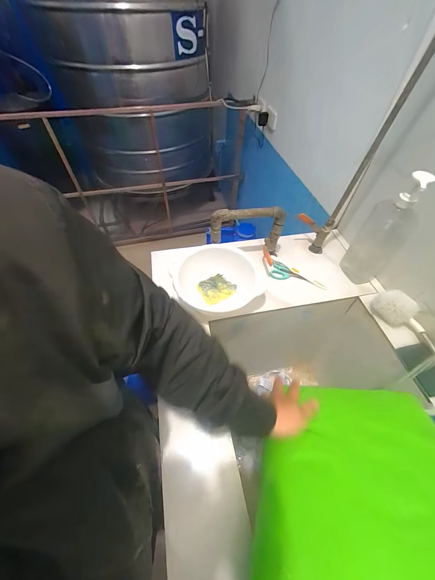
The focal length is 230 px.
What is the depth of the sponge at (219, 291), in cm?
59.0
